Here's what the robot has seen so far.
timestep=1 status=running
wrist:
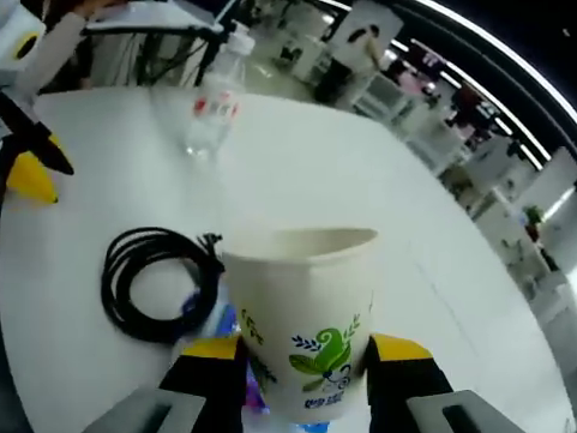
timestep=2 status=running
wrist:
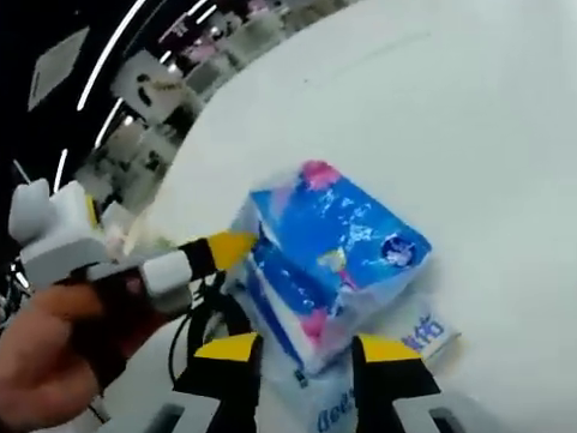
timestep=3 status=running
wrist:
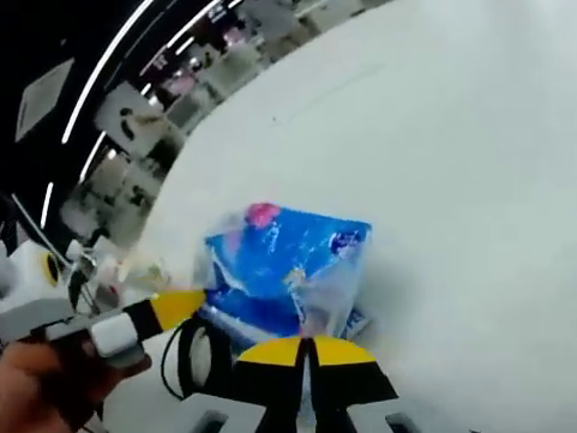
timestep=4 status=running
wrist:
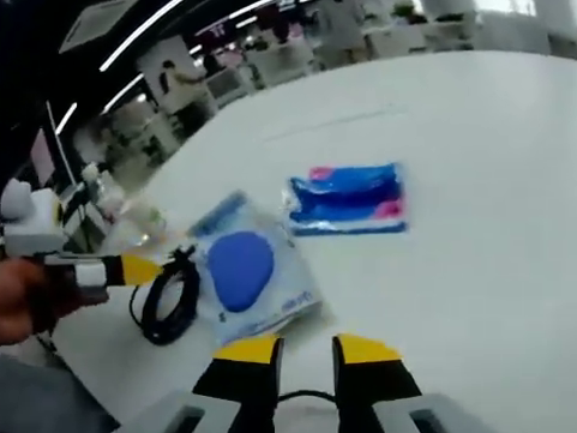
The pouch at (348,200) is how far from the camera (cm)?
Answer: 27
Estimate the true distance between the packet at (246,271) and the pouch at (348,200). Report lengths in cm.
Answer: 13
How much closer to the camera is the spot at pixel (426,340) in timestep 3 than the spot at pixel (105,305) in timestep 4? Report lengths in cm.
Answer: 20
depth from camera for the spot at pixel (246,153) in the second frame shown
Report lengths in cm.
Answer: 39
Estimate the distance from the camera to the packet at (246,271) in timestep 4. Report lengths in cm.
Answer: 25
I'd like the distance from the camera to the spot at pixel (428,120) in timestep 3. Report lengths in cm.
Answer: 23
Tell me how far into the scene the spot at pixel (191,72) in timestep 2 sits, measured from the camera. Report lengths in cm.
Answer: 235
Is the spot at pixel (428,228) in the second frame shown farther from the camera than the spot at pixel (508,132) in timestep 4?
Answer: nope
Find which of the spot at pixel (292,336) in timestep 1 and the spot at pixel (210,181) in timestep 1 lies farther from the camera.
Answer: spot at pixel (210,181) in timestep 1
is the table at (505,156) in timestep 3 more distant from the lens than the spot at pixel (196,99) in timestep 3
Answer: nope
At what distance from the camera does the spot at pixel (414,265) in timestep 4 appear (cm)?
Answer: 19
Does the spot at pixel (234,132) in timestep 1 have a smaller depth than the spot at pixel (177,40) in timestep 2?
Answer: yep
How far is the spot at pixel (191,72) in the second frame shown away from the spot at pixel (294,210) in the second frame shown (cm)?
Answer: 291
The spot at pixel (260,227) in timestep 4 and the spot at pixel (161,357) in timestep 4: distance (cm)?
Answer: 19
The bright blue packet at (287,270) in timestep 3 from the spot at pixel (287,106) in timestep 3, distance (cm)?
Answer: 42
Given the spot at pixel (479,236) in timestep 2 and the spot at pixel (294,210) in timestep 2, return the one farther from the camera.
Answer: spot at pixel (294,210) in timestep 2
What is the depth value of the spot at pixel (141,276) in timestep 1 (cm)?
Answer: 20
